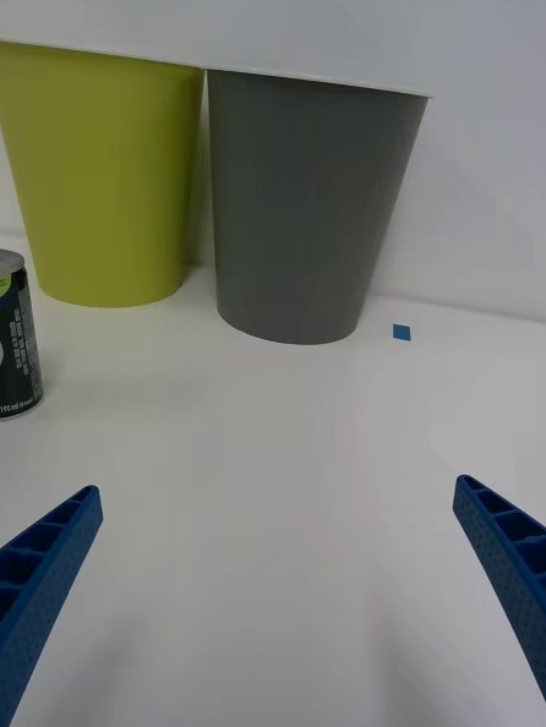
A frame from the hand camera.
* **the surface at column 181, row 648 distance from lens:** 8.3 inches
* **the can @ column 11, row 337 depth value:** 11.8 inches
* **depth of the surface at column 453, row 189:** 21.6 inches
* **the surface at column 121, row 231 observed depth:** 18.1 inches
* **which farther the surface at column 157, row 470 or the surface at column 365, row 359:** the surface at column 365, row 359
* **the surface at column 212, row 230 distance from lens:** 23.9 inches
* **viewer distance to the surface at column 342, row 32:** 19.3 inches
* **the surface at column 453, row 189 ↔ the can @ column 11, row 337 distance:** 19.1 inches
